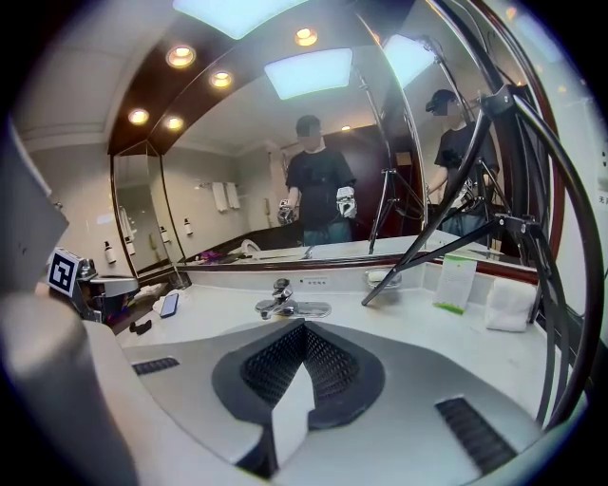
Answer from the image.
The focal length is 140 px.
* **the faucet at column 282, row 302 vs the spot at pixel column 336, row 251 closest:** The faucet at column 282, row 302.
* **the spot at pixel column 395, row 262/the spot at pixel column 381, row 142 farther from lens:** The spot at pixel column 381, row 142.
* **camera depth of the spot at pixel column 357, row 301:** 41.9 centimeters.
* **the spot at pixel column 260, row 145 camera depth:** 165.5 centimeters.
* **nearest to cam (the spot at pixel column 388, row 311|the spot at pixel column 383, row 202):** The spot at pixel column 388, row 311.
